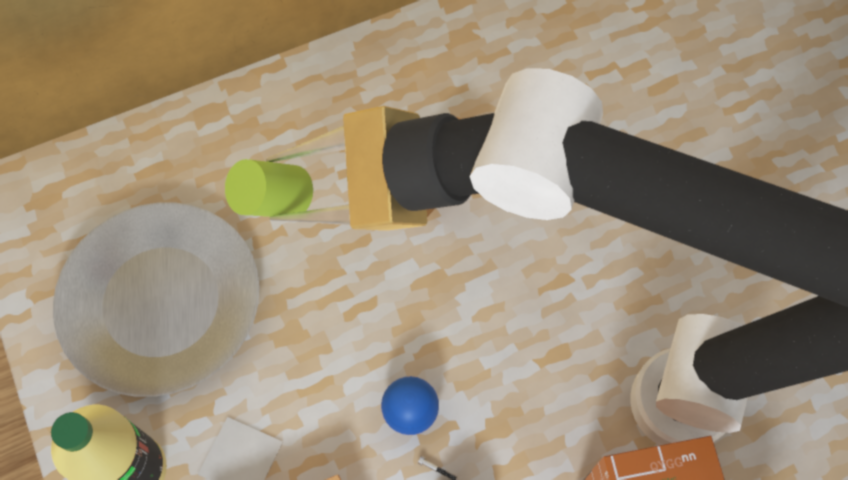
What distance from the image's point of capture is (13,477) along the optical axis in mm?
1573

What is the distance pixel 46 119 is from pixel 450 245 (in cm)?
45.9

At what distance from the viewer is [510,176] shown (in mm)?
693

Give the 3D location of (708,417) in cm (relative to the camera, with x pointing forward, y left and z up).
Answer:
(87.3, -24.9, -15.5)

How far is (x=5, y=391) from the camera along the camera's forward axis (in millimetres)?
1626

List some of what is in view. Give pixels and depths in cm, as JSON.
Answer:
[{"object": "ball", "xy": [410, 405], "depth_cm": 94.4}, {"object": "bolt", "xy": [435, 468], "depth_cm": 97.0}]

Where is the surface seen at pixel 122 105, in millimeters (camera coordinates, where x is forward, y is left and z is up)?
(1120, 338, 151)

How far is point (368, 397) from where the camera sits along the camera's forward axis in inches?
39.55

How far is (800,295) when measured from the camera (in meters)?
1.043

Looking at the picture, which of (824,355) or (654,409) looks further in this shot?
(654,409)

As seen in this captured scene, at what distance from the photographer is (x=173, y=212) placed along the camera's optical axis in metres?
1.065

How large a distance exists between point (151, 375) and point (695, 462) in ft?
1.748

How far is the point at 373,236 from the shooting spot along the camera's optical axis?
3.517ft

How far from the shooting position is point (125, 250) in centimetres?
105.9

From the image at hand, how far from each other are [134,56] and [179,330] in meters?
0.293

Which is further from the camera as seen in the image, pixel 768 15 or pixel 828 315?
pixel 768 15

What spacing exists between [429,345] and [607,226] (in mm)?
233

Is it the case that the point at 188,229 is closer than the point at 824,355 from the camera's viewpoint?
No
